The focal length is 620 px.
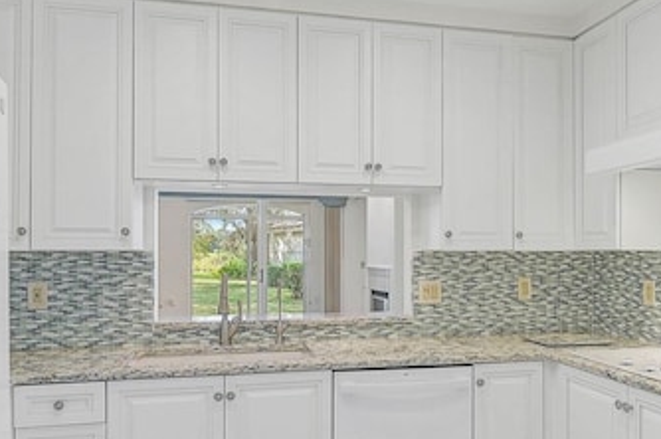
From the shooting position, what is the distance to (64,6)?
263 centimetres

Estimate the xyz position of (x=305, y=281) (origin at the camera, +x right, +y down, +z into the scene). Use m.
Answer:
(-0.14, 0.38, 3.73)

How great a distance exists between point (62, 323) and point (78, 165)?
2.36ft

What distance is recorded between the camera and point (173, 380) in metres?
2.34

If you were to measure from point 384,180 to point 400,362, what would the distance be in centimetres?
83

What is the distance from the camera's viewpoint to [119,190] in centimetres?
262

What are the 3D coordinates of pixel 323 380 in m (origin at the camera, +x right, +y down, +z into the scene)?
(-0.02, 0.65, 2.45)

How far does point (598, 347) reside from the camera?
2.70m

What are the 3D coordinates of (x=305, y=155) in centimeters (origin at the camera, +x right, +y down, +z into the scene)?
(-10, -28, 277)

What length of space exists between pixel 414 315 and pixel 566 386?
0.86 m

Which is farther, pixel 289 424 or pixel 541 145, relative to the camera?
pixel 541 145

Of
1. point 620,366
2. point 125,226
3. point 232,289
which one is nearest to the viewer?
point 620,366

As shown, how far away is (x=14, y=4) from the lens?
8.52 ft

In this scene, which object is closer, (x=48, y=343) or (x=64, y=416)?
(x=64, y=416)

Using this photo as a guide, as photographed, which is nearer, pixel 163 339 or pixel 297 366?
pixel 297 366

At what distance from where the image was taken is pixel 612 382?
2198 mm

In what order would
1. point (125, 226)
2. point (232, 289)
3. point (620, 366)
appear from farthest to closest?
point (232, 289) > point (125, 226) > point (620, 366)

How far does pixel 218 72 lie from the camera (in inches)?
107

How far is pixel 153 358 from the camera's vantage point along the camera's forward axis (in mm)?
2599

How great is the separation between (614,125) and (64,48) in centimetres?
234

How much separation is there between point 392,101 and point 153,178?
3.64 feet

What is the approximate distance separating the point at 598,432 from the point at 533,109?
1.53 meters

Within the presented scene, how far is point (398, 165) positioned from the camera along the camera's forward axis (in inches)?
112
